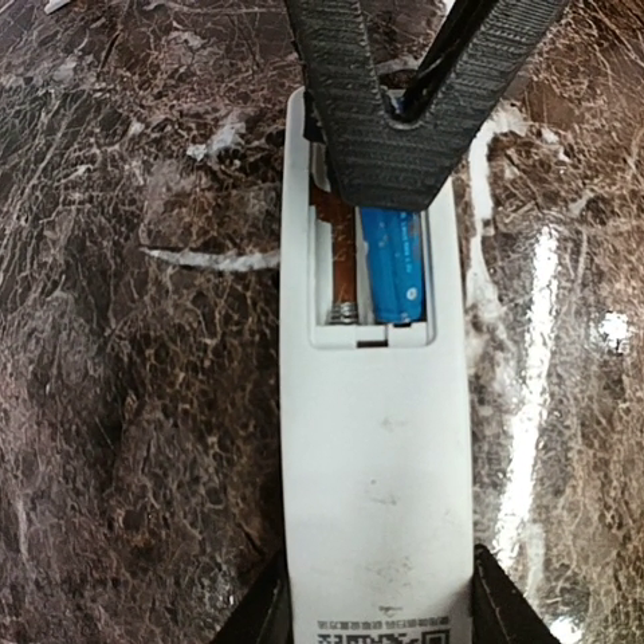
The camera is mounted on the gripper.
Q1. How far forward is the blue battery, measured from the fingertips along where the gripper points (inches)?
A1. 0.8 inches

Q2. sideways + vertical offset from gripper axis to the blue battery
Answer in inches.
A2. right 0.0 inches, up 2.7 inches

